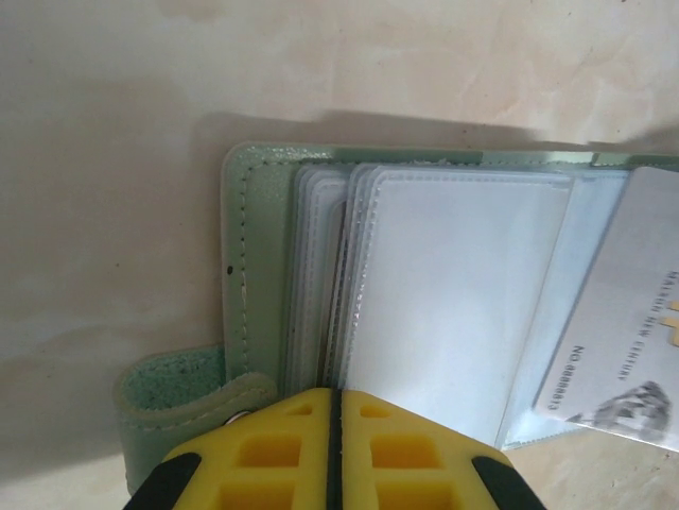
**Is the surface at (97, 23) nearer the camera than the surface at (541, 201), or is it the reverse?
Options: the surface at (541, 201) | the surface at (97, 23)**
the surface at (97, 23)

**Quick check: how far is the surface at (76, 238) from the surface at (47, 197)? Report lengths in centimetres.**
0.8 cm.

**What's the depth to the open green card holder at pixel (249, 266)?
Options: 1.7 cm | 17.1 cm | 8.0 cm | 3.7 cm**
8.0 cm

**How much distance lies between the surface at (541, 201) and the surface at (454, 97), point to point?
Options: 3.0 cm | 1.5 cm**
3.0 cm

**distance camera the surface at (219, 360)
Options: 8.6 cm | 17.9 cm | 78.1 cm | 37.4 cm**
8.6 cm

